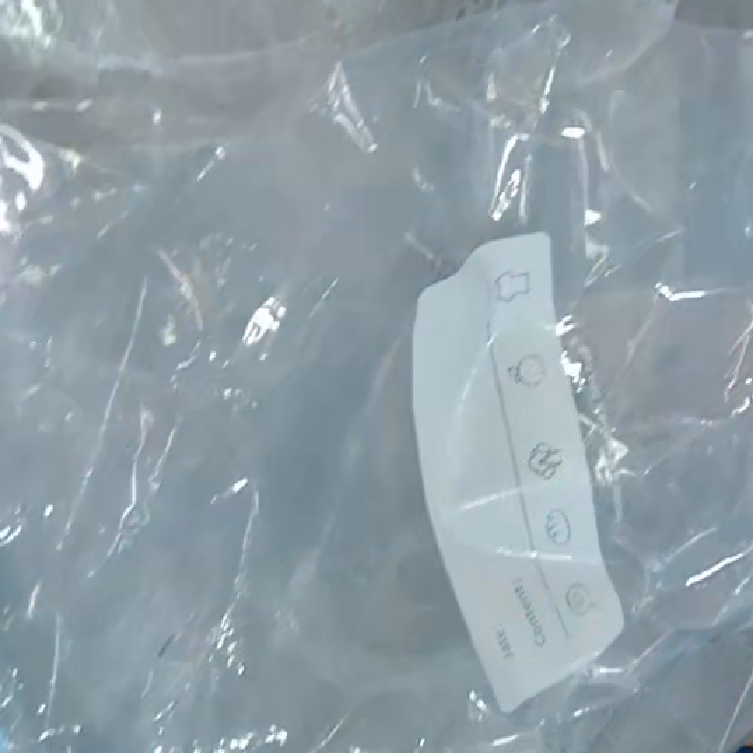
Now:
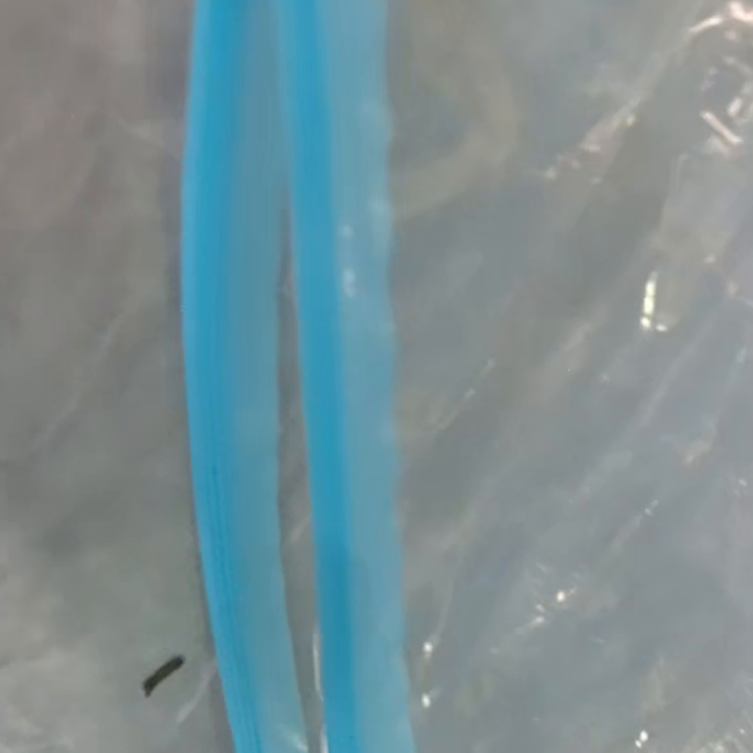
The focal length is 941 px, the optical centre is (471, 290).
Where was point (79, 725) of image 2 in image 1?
[141, 670]
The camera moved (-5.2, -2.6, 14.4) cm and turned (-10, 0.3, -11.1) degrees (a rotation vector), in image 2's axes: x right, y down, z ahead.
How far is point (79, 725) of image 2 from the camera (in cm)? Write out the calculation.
Match in image 1: (141, 670)
Lens distortion: small, but non-square pixels can throw off triangulation
Estimated depth ~ 13.7 cm
